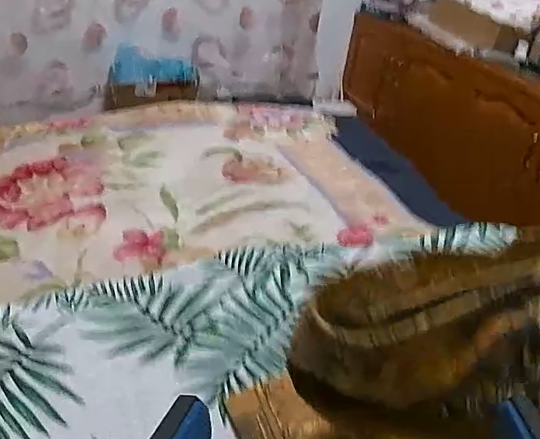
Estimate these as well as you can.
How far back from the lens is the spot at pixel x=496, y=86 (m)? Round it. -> 1.37 meters
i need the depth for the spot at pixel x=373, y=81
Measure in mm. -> 1984 millimeters
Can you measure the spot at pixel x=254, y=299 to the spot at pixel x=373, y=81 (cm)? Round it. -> 187 centimeters
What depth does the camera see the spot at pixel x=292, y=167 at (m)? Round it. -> 1.08 meters
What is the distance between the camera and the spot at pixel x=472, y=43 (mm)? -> 1513 millimeters
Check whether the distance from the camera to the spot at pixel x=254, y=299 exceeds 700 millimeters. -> no
